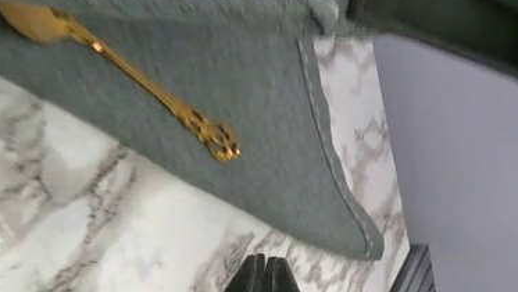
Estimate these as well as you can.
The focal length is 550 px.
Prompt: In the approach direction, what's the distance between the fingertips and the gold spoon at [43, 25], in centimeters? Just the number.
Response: 11.6

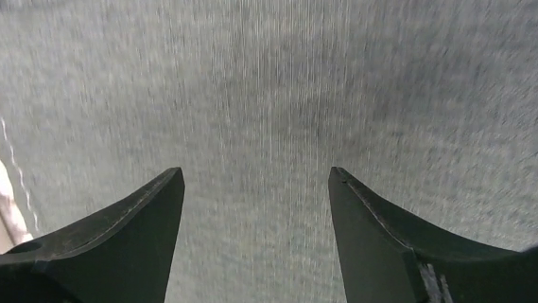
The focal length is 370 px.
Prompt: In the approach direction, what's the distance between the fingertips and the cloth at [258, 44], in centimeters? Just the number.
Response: 7.0

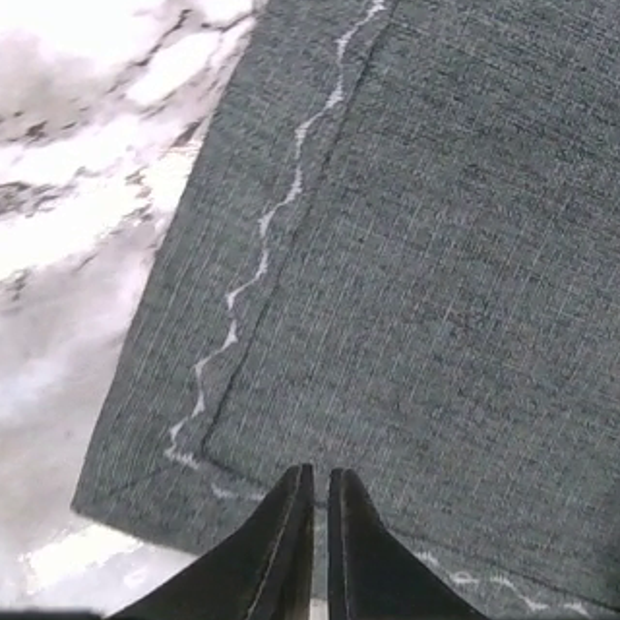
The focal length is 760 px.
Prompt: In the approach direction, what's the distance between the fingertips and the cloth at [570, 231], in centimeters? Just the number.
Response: 6.9

